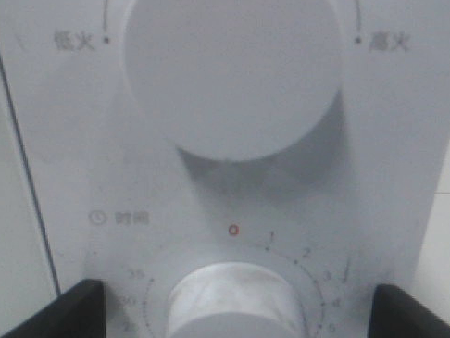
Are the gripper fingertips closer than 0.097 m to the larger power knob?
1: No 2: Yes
2

